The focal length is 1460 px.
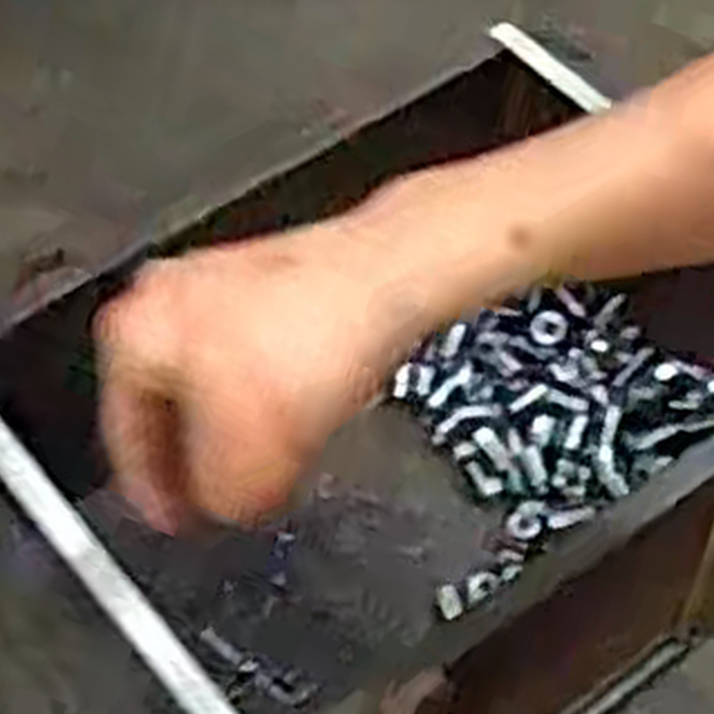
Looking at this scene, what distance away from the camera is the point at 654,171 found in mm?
383

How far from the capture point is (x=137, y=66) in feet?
6.024

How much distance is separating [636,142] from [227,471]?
147mm

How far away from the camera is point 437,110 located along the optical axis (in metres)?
0.656

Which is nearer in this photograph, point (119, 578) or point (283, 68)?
point (119, 578)

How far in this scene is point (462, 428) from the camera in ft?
2.301

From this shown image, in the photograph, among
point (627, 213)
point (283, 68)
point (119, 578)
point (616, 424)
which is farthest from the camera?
point (283, 68)

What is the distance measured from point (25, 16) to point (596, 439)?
1317mm

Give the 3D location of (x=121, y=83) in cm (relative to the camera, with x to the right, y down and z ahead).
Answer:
(-28.8, -33.5, 183.5)

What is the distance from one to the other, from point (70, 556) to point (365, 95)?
133.6 centimetres

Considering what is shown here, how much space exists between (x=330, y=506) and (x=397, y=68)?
1234 millimetres

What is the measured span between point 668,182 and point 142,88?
1525 mm

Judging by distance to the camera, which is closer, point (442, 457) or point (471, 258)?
point (471, 258)

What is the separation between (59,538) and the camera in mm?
535

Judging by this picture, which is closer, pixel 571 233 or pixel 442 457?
pixel 571 233

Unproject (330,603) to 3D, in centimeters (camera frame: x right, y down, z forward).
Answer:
(-1.2, 11.3, 66.6)

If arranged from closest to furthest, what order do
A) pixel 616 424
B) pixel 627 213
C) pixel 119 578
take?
pixel 627 213 → pixel 119 578 → pixel 616 424

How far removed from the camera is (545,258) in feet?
1.283

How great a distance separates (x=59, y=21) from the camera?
1.816 metres

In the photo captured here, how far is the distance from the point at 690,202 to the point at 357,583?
0.335 m

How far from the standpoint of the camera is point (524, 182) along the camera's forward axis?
40.1 centimetres

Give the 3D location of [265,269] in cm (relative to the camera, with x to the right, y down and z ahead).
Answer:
(-2.6, -2.4, 41.5)

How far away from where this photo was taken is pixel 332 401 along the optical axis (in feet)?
1.337
